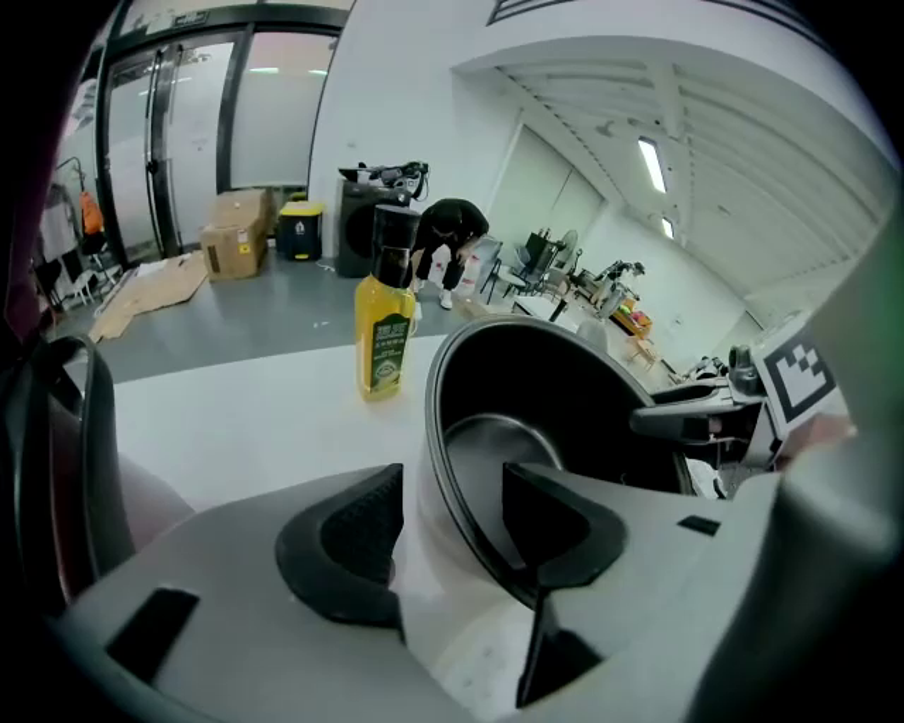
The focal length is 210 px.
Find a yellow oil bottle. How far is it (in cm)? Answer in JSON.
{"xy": [384, 300], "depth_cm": 16.4}
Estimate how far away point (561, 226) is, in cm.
364.4
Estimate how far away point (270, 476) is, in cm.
15.1
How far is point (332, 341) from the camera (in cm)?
131.4
